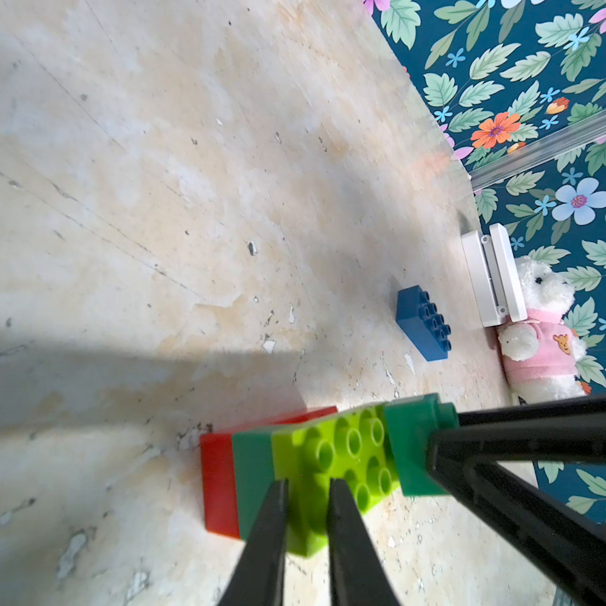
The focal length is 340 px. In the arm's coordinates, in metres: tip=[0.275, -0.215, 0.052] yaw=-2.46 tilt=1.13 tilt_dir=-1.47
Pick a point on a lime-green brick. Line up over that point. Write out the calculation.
Lime-green brick: at (338, 456)
Going straight down, the gripper lands at: (311, 496)
Offset right in the picture ≈ 0.002 m
Offset up in the picture ≈ 0.010 m
Picture right, in the arm's axes = (cos(yaw), sin(yaw)) = (cos(-2.46), sin(-2.46)) = (-0.777, -0.630)
Picture up, in the arm's axes = (-sin(yaw), cos(yaw)) = (0.630, -0.777)
Move = offset right × picture right + offset up × picture up = 0.002 × (-0.777, -0.630) + 0.010 × (0.630, -0.777) = (0.005, -0.009) m
Target = tip + move = (0.275, -0.215) + (0.005, -0.009) = (0.280, -0.224) m
Length of the move = √(0.005² + (-0.009)²) = 0.010 m
Lined up before moving (within 0.02 m)? 0.010 < 0.02, so yes
